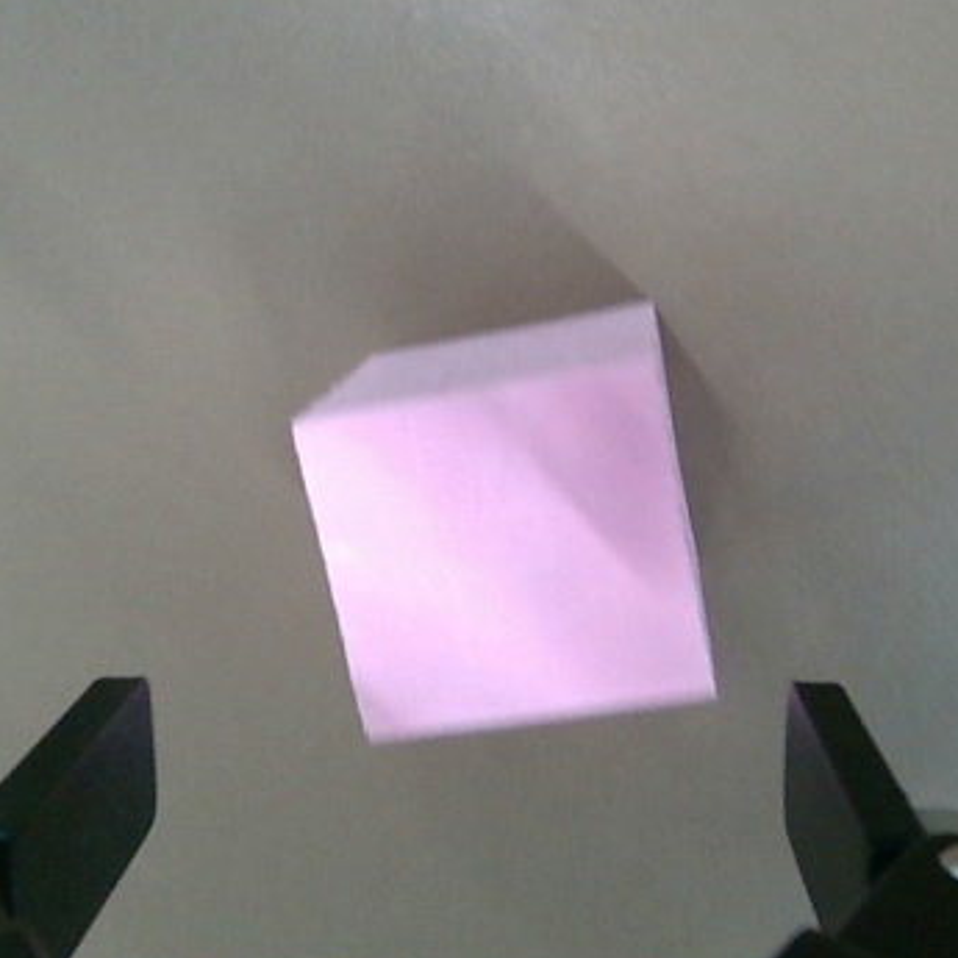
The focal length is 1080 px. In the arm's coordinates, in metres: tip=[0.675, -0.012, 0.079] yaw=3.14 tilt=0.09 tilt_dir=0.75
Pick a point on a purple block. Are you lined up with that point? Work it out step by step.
Purple block: pixel (492, 479)
Where the gripper would land: (486, 671)
Gap right in the picture ≈ 0.003 m
Gap up in the picture ≈ 0.035 m
Picture right, in the arm's axes = (cos(yaw), sin(yaw)) = (cos(3.14), sin(3.14)) = (-1.000, 0.002)
Picture up, in the arm's axes = (-sin(yaw), cos(yaw)) = (-0.002, -1.000)
Move = gap right × picture right + gap up × picture up = 0.003 × (-1.000, 0.002) + 0.035 × (-0.002, -1.000) = (-0.003, -0.035) m
Goal = tip + move = (0.675, -0.012) + (-0.003, -0.035) = (0.672, -0.047) m
Length of the move = √((-0.003)² + (-0.035)²) = 0.035 m
Lined up (within 0.02 m)? 0.035 ≥ 0.02, so no
